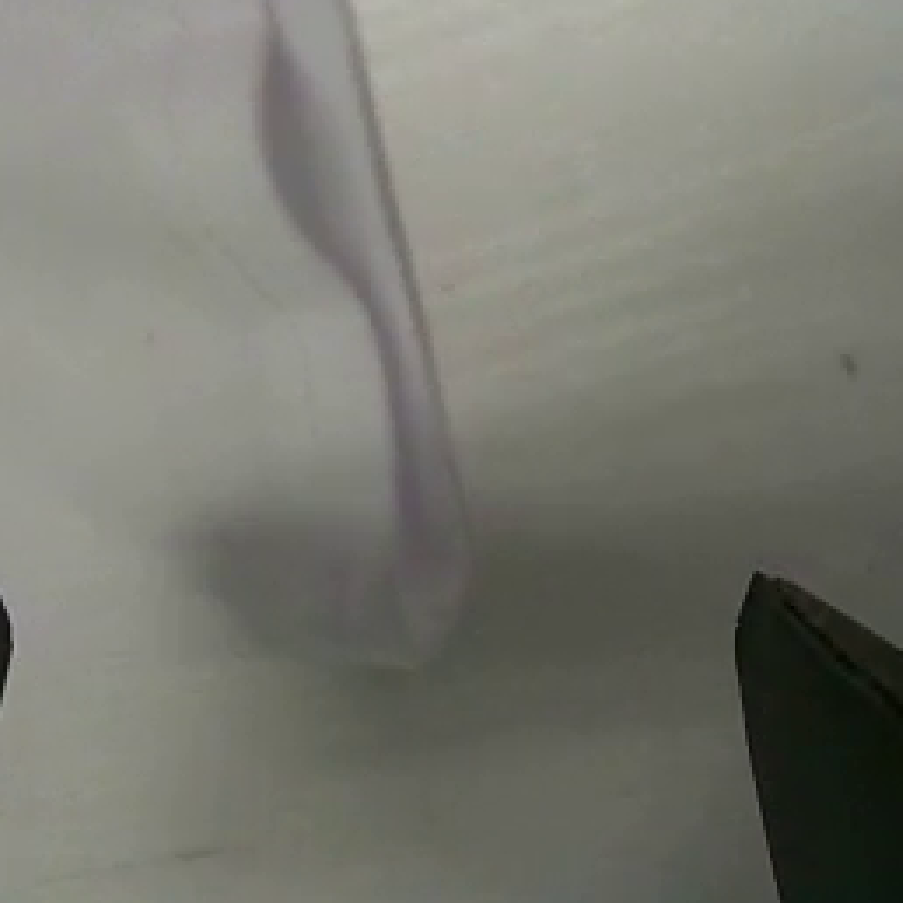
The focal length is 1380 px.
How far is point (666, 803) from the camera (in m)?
0.19
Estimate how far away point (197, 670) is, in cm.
20.1
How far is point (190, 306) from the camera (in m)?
0.18
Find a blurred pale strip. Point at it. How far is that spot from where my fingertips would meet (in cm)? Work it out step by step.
Where the fingertips would meet: at (369, 611), depth ≈ 14.9 cm
Blurred pale strip: at (341, 229), depth ≈ 17.7 cm
Forward = object depth - fingertip depth = 17.7 - 14.9 = 2.8 cm
Right of the fingertips ≈ -0.5 cm
Down from the fingertips ≈ -4.6 cm
Total distance = √(forward² + right² + down²) = √(2.8² + (-0.5)² + (-4.6)²) = 5.4 cm
